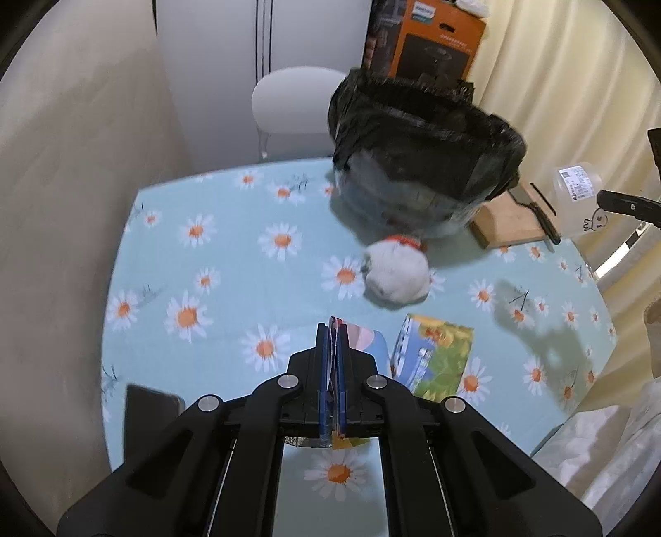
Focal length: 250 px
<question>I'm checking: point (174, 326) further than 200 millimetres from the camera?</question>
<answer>Yes</answer>
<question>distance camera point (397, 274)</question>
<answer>About 27.1 centimetres.</answer>
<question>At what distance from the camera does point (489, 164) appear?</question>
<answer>About 21.3 centimetres.</answer>
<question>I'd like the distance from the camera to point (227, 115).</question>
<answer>104.6 centimetres or so.</answer>
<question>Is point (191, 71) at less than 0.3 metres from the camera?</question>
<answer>No</answer>
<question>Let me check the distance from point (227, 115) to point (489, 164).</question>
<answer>That's roughly 127.1 centimetres.</answer>
